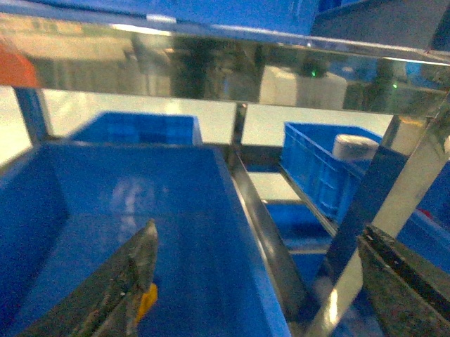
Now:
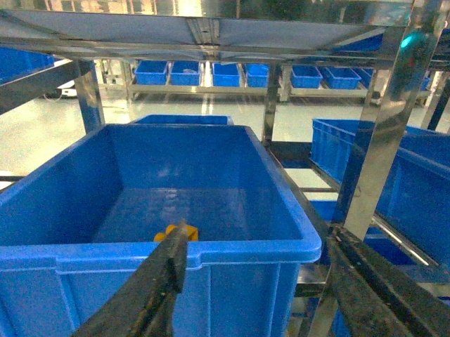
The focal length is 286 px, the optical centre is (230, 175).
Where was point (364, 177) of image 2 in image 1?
[350, 261]
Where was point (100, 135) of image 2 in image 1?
[37, 160]
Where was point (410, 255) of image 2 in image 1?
hidden
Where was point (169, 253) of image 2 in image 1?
on the gripper
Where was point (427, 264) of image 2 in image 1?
hidden
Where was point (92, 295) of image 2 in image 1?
out of view
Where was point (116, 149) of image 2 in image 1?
[59, 170]
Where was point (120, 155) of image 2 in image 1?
[64, 177]
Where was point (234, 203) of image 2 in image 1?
[199, 234]
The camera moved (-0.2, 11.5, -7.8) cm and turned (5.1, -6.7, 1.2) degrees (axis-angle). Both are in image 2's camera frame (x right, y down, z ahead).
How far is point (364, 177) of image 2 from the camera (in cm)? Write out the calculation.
In image 1: (350, 261)
Lens distortion: small
Corrected for the turn = (350, 261) rotated by (-5.1, 6.7, -1.2) degrees = (399, 293)
Disparity in y = 293 - 177 = 116 px
Pixels from centre = 293 - 175 = 118 px
Depth = (focal length · move down - pixels from centre · move ahead) / disparity = (286 · 11.5 - 118 · (-7.8)) / 116 = (3289 - (-920.4)) / 116 = 4209.4 / 116 = 36.3 cm
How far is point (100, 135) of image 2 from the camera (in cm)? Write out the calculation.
In image 1: (37, 160)
Lens distortion: small
Corrected for the turn = (37, 160) rotated by (-5.1, 6.7, -1.2) degrees = (82, 189)
Disparity in y = 189 - 135 = 54 px
Pixels from centre = 189 - 175 = 14 px
Depth = (focal length · move down - pixels from centre · move ahead) / disparity = (286 · 11.5 - 14 · (-7.8)) / 54 = (3289 - (-109.2)) / 54 = 3398.2 / 54 = 62.9 cm
